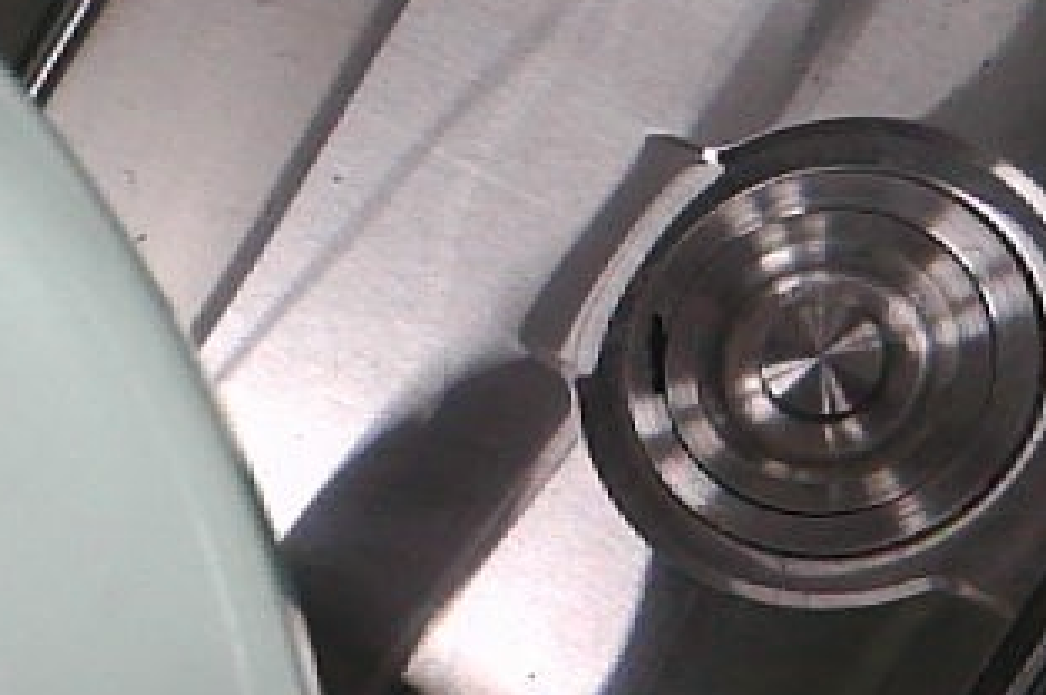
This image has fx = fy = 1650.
(1) Before I do anything, I need to know how wide the round steel drain at (x=830, y=359) is.
Solution: 11.3 cm.
(2) the depth at the round steel drain at (x=830, y=359)?
Solution: 43.8 cm.
